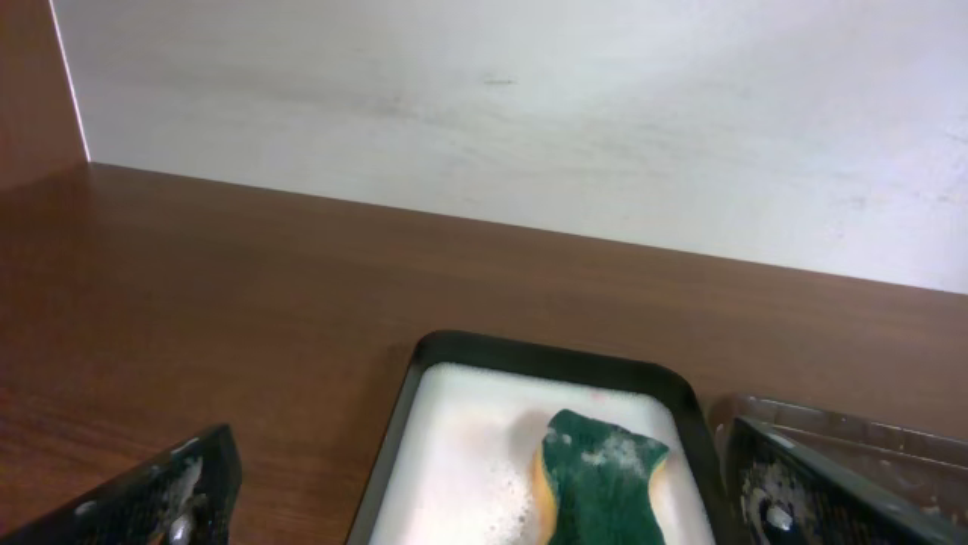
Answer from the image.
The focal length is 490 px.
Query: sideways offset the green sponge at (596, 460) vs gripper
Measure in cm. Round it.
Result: Looks like 6 cm to the right.
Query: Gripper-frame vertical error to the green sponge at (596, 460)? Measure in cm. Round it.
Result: It's 14 cm down in the gripper's frame.
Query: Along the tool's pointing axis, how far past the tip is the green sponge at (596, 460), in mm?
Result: Roughly 125 mm.
